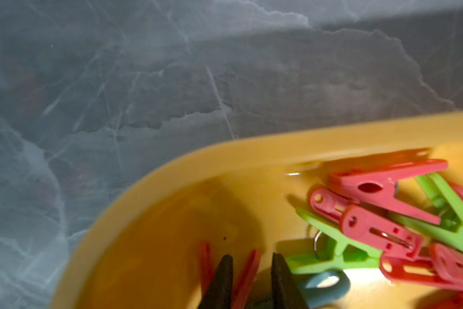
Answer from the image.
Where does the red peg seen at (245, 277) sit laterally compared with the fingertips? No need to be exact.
5 mm to the left

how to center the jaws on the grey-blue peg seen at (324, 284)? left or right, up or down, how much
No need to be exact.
35 mm to the right, 14 mm down

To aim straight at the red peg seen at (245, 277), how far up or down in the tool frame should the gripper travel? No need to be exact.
6 mm down

